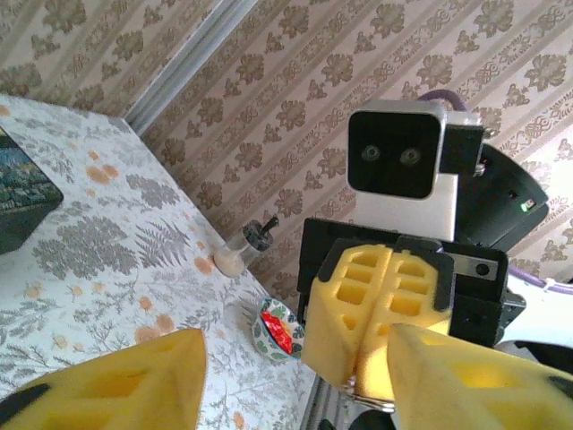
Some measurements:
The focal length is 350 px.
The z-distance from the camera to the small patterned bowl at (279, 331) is 605 millimetres.
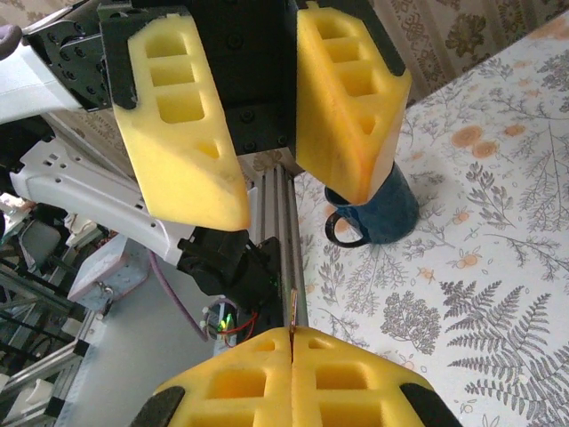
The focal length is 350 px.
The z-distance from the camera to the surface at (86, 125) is 620 millimetres.
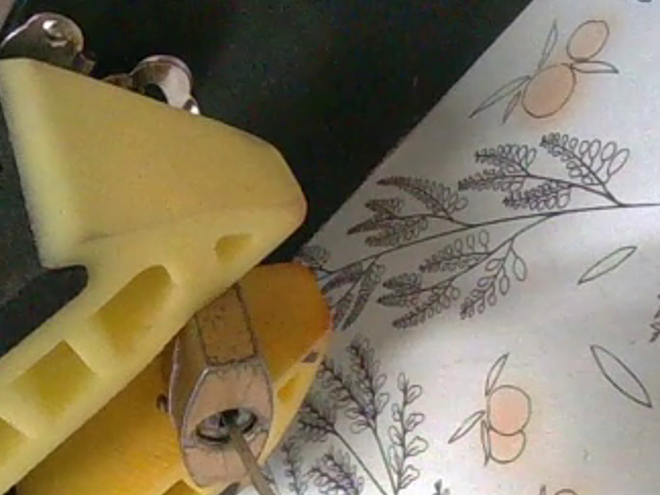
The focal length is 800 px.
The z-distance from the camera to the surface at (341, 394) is 173 millimetres.
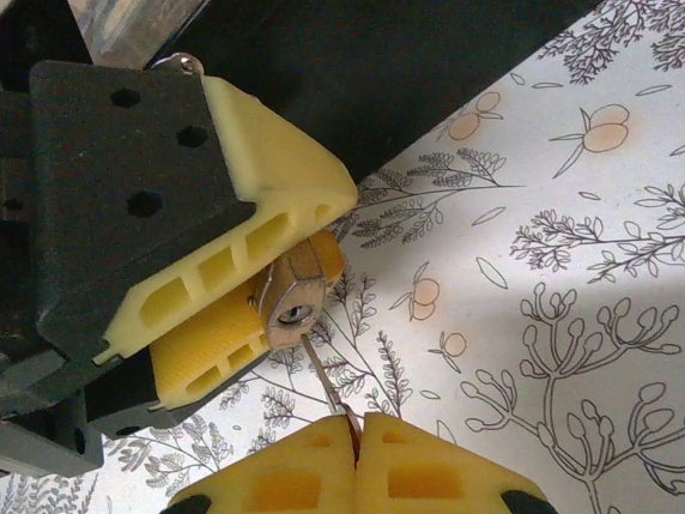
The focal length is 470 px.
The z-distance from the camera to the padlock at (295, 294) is 105 millimetres.
